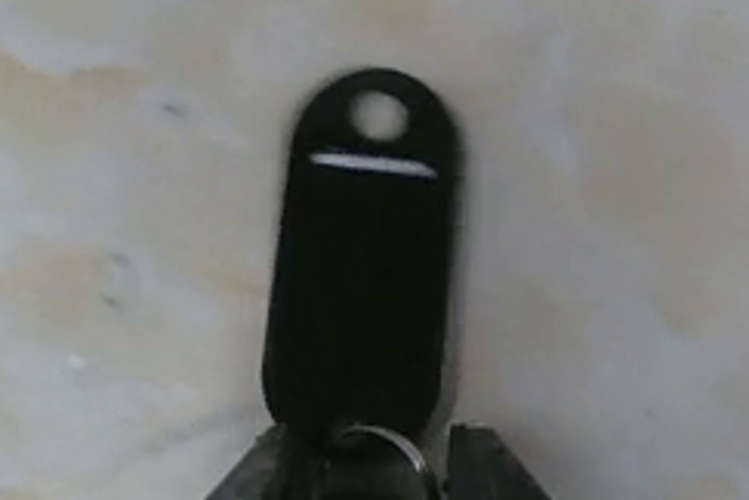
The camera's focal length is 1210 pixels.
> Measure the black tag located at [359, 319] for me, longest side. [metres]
0.044
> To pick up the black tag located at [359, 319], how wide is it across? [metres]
0.021
